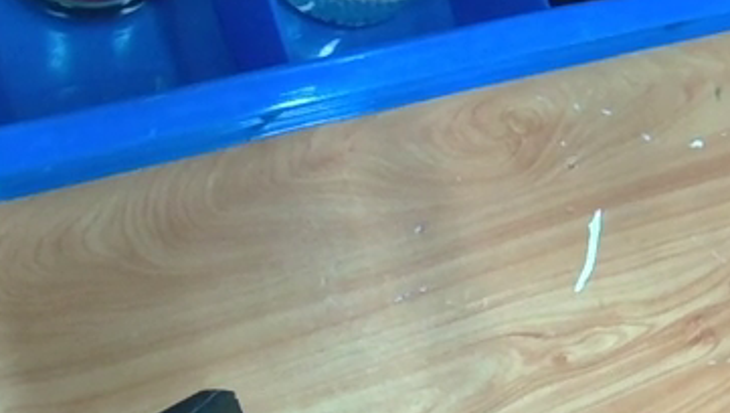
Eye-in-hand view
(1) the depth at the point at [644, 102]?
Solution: About 14 in.
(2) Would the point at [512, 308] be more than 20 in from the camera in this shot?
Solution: No.
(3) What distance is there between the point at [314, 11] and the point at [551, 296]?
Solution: About 5 in.
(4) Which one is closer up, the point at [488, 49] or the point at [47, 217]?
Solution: The point at [488, 49].
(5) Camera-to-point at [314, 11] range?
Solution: About 12 in.
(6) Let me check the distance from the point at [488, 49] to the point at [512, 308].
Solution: About 5 in.
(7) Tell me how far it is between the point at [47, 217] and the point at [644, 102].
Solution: About 9 in.
